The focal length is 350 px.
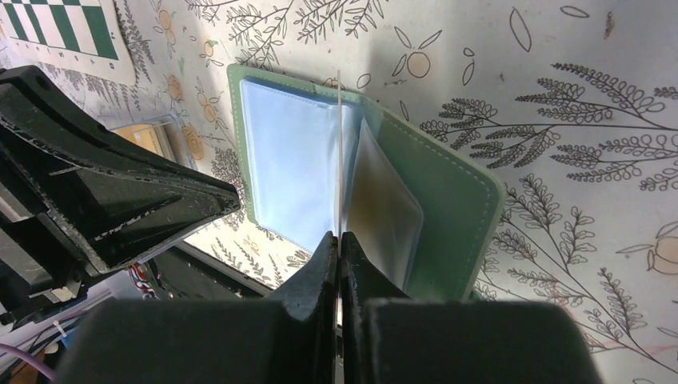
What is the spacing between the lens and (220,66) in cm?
19.8

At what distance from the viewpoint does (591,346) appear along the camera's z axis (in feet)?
0.43

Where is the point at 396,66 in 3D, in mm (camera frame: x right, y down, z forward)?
(21, -49, 132)

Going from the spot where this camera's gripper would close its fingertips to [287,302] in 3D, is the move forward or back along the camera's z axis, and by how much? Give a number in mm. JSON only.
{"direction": "back", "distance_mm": 74}

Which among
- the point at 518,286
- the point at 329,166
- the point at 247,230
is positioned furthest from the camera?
the point at 247,230

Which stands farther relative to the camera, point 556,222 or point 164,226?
point 164,226

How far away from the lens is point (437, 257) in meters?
0.12

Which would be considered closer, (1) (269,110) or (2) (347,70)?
(2) (347,70)

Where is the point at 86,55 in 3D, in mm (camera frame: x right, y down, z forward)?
(-227, -125, 304)

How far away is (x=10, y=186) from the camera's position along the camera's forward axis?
0.14 metres

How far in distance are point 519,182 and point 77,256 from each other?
211mm

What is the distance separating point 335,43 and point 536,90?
3.15 inches

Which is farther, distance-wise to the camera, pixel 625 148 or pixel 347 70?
pixel 347 70

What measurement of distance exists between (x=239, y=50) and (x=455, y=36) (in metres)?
0.12

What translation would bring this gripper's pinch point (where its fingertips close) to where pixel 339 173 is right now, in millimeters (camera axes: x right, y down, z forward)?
(0, -28, 0)

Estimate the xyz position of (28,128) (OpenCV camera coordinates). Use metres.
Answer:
(-0.131, -0.028, 0.142)

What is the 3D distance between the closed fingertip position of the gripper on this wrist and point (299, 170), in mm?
49

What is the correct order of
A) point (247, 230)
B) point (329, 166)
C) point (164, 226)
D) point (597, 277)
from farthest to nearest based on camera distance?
1. point (247, 230)
2. point (164, 226)
3. point (329, 166)
4. point (597, 277)

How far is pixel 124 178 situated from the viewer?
172 mm

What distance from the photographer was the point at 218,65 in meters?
0.20

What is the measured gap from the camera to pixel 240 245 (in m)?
0.28

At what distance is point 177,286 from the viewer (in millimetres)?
432

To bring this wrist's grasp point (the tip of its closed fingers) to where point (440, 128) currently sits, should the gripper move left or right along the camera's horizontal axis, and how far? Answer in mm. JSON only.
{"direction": "right", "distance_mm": 38}

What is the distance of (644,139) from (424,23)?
7.5 cm

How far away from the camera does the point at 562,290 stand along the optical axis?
0.422 feet

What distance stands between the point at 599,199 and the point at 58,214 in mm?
222

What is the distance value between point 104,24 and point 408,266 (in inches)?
11.43
